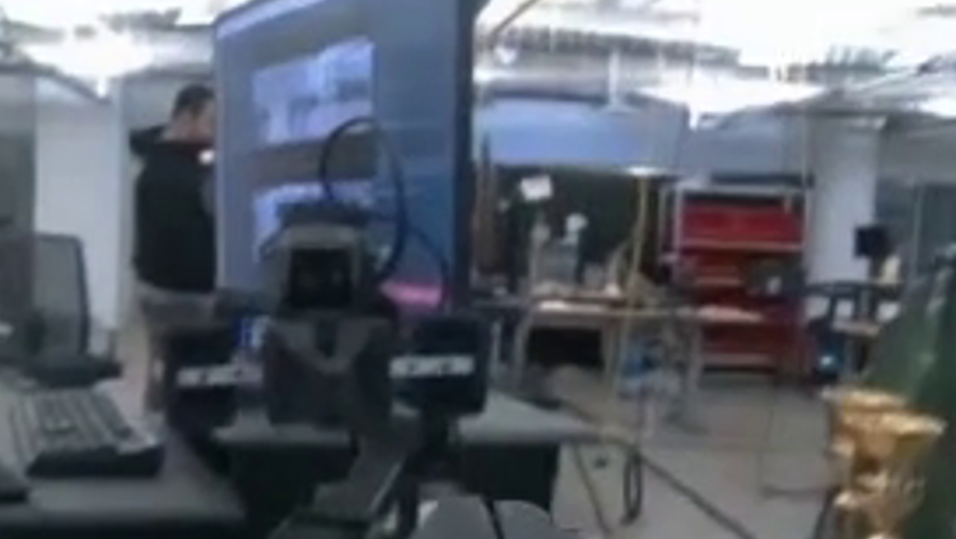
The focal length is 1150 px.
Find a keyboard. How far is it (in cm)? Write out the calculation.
Location: (75, 439)
Endpoints: (12, 434), (145, 434)
Apparent size = 145 - 12 = 133 px
True size ≈ 16.1 cm
Depth = focal length · true size / apparent size = 1150 · 16.1 / 133 = 139.2 cm
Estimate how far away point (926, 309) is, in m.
0.587
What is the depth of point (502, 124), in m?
4.577
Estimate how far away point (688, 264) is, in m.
4.738
